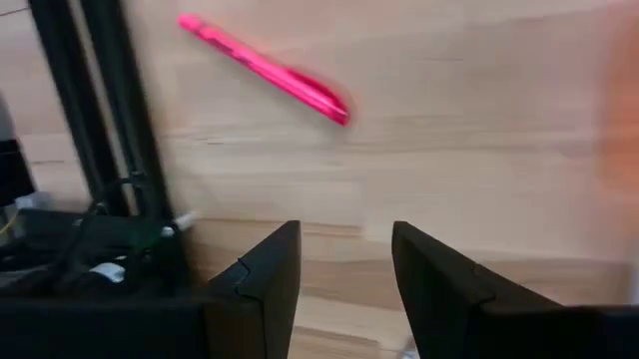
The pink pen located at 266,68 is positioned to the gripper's left.
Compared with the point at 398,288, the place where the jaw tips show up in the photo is higher.
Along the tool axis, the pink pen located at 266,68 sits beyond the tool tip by 4.9 in.
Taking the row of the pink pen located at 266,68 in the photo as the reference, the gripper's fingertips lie below it.
